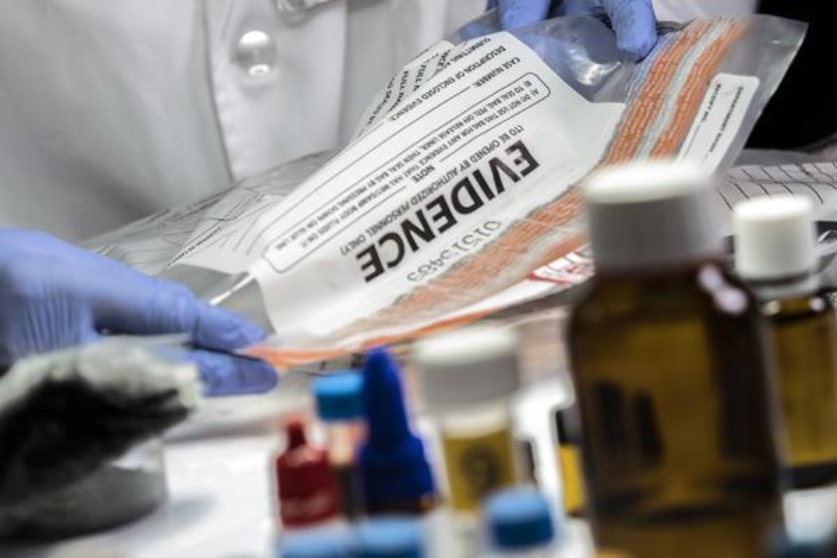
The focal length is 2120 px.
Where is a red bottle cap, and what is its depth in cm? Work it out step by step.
Pixel: (304, 481)
Opposite edges: (295, 420), (311, 522)
Span in pixels = sqrt((311 - 295)^2 + (522 - 420)^2) = 103 px
True span: about 2.7 cm
Depth = focal length * true span / span in pixels = 2120 * 2.7 / 103 = 55.6 cm
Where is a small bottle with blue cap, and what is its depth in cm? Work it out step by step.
Pixel: (343, 434)
Opposite edges: (336, 373), (352, 518)
Span in pixels = sqrt((352 - 336)^2 + (518 - 373)^2) = 146 px
True span: about 3.7 cm
Depth = focal length * true span / span in pixels = 2120 * 3.7 / 146 = 53.7 cm
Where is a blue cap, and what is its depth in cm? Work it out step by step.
Pixel: (389, 440)
Opposite edges: (377, 349), (399, 502)
Span in pixels = sqrt((399 - 377)^2 + (502 - 349)^2) = 155 px
True span: about 3.9 cm
Depth = focal length * true span / span in pixels = 2120 * 3.9 / 155 = 53.3 cm
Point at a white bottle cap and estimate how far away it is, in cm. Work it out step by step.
Pixel: (652, 216)
Opposite edges: (587, 218), (714, 214)
Span in pixels = sqrt((714 - 587)^2 + (218 - 214)^2) = 127 px
True span: about 3.0 cm
Depth = focal length * true span / span in pixels = 2120 * 3.0 / 127 = 50.1 cm
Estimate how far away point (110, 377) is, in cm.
58.8
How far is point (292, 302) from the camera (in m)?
0.785
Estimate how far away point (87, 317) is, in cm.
74.4
